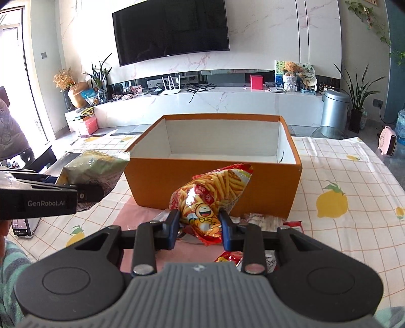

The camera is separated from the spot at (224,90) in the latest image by 1606 millimetres.
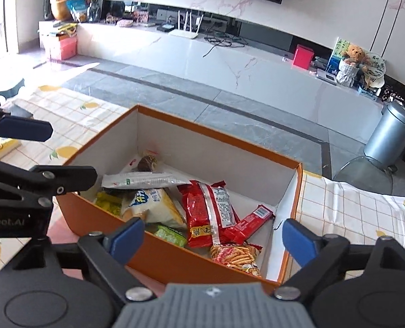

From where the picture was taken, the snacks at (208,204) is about 365 millimetres away.
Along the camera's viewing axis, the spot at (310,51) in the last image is 1469 millimetres out.
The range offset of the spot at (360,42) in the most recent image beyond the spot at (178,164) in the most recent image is 858 millimetres.
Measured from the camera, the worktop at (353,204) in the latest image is 471 millimetres away.
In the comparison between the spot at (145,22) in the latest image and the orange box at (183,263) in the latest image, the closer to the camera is the orange box at (183,263) in the latest image.
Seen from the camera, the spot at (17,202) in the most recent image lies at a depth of 84 millimetres.
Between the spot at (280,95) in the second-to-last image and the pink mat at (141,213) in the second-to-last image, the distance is 1572 millimetres.
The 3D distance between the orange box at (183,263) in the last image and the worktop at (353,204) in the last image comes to 410 millimetres.
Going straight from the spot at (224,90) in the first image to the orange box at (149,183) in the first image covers 1517 millimetres.
